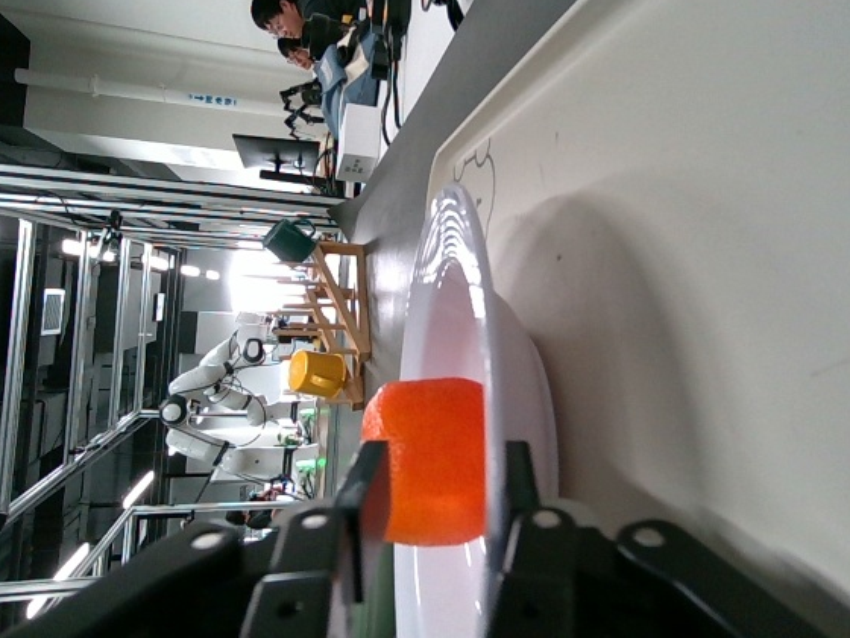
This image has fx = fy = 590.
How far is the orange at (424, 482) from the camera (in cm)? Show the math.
True span ≈ 5.4 cm
Endpoints: (421, 380), (426, 544)
Span in the image = sqrt((426 - 421)^2 + (544 - 380)^2) = 164 px
Distance = focal length * true span / span in the image = 590 * 5.4 / 164 = 19.4 cm
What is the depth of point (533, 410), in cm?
18.4
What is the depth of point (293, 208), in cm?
138.3
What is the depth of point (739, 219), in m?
0.125
